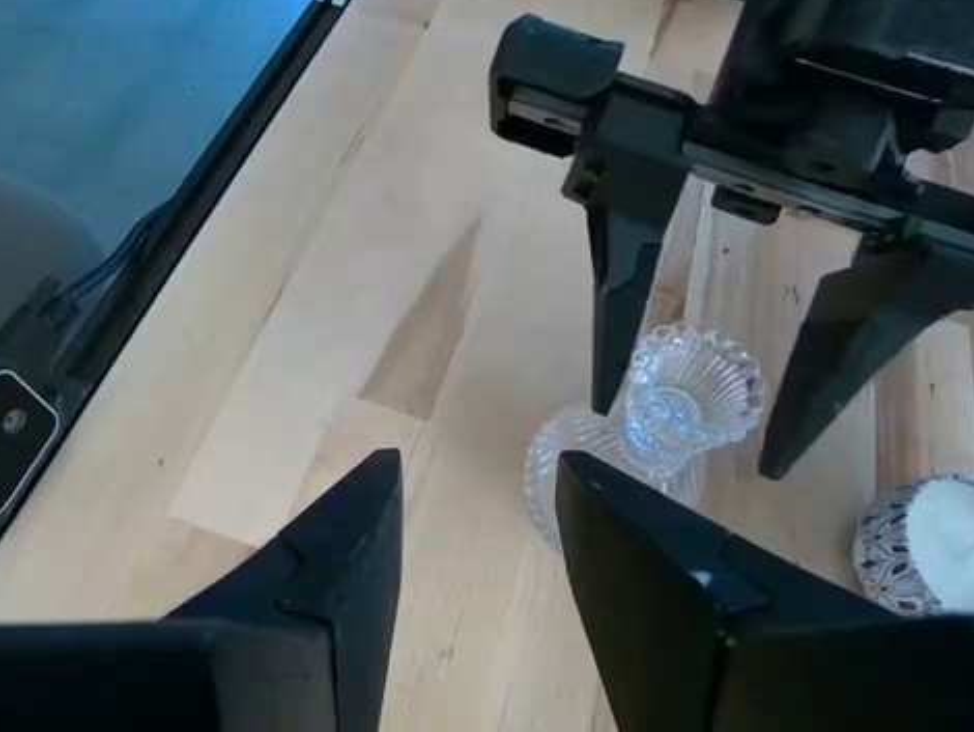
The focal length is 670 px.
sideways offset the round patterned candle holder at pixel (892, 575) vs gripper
Right 15.1 centimetres.

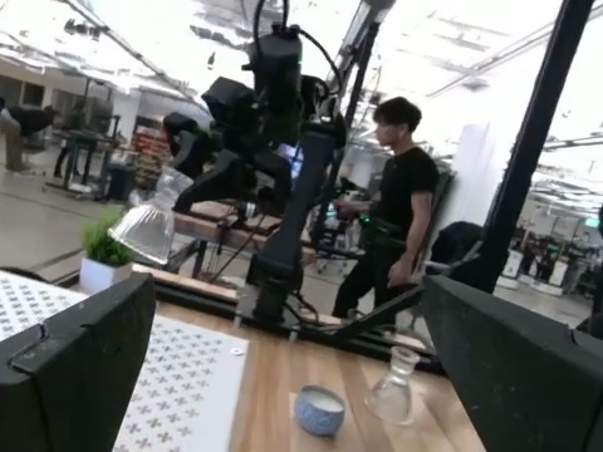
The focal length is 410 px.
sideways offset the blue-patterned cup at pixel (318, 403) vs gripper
Right 6.9 centimetres.

